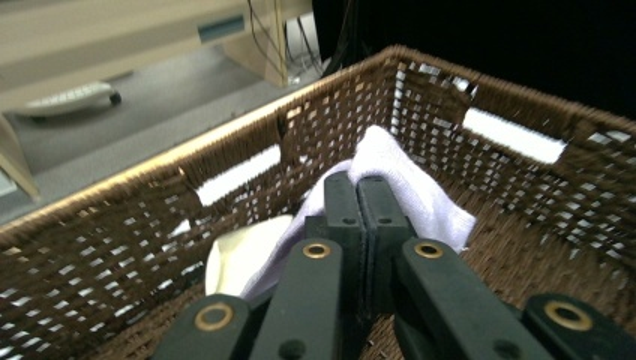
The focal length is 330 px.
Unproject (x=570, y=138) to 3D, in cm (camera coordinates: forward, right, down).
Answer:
(24.0, 19.0, -3.0)

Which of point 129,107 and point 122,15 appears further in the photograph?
point 129,107

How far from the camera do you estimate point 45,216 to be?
6.97 inches

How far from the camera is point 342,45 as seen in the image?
4.904 feet

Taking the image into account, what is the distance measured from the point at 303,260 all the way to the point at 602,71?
3.950ft

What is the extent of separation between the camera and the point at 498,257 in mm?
276

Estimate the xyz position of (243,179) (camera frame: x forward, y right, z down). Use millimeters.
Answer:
(257, -58, 0)

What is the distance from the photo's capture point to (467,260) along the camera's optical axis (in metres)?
0.275

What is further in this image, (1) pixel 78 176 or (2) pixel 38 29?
(1) pixel 78 176

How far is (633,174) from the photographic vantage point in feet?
0.735

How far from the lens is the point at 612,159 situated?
22.8 centimetres

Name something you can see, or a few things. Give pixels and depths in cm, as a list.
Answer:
- lilac cloth [405,186]: 11.4 cm

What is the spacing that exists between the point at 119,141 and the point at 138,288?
147.6 centimetres

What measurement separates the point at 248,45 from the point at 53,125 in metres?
1.052

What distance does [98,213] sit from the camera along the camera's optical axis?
19.3 centimetres

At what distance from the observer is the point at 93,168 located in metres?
1.341

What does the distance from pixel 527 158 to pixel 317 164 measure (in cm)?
17.9

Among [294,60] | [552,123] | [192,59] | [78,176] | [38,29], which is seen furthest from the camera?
[192,59]
